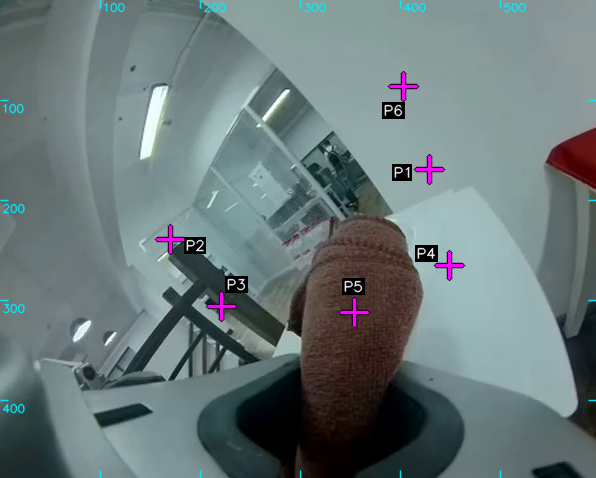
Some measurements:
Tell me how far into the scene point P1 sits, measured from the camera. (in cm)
33.3 centimetres
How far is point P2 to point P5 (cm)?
434.9 centimetres
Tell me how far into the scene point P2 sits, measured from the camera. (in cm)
359.1 centimetres
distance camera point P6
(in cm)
27.7 centimetres
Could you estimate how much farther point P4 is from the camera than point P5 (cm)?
5.9 centimetres
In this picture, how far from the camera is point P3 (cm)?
132.3 centimetres
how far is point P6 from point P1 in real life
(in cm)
17.0 centimetres
